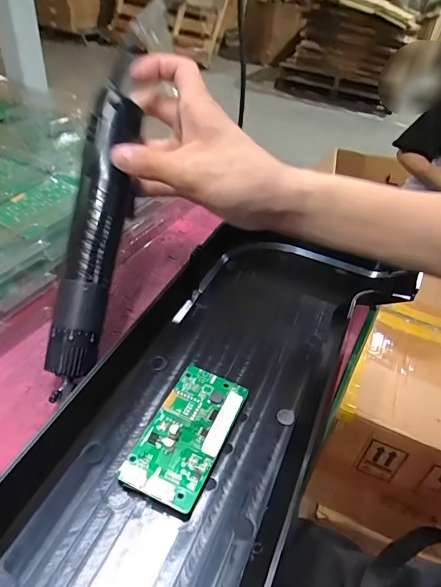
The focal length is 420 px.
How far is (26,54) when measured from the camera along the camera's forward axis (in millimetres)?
586

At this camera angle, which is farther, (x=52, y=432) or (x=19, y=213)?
(x=19, y=213)

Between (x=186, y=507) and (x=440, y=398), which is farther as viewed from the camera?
(x=440, y=398)

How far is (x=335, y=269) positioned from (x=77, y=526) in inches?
12.46

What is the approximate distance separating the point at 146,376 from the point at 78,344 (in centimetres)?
5.7

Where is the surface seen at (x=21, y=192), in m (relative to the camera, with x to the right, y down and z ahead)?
(-0.183, -0.094, 0.391)

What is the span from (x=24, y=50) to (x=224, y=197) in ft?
1.635

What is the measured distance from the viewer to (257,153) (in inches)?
10.52

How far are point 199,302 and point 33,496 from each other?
19.1 cm

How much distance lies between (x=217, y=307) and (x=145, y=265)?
91 millimetres

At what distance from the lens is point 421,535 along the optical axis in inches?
14.94

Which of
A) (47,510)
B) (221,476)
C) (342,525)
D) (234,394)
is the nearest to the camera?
(47,510)

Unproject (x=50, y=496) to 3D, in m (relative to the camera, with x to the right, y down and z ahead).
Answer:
(-0.097, 0.116, 0.243)

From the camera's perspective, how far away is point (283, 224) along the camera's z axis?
0.295m

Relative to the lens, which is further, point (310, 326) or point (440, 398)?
point (440, 398)

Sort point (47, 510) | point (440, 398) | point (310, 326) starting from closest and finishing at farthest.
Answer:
point (47, 510), point (310, 326), point (440, 398)

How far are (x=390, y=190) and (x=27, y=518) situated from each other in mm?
308

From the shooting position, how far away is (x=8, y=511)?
0.761ft

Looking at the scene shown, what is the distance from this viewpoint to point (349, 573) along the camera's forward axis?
374 millimetres

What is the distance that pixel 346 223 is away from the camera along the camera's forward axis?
0.294 m

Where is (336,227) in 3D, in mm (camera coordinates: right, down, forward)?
(80, -46, 295)

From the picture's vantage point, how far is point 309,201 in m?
0.276

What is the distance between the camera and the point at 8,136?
1.600 ft
